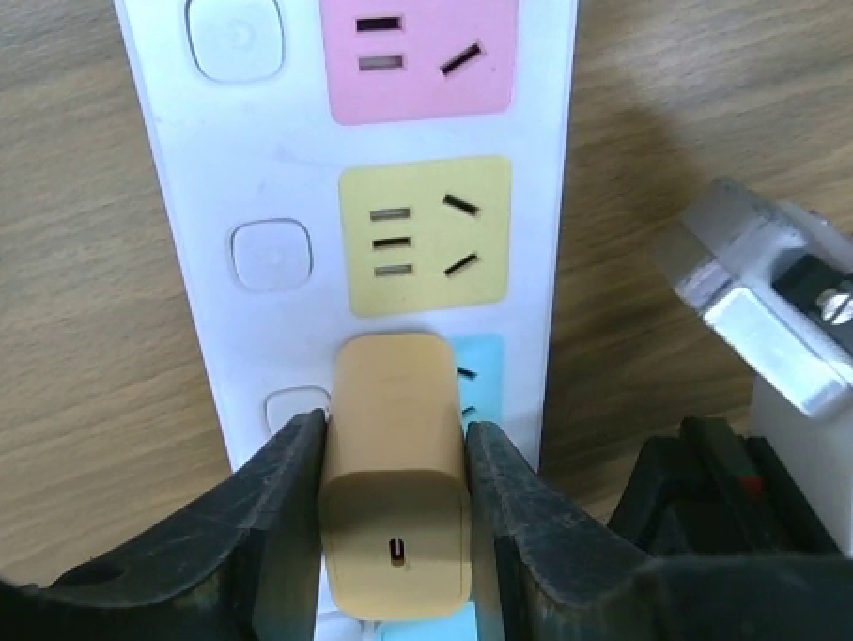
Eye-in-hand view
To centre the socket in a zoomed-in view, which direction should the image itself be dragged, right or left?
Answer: right
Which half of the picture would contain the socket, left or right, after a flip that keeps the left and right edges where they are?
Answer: left
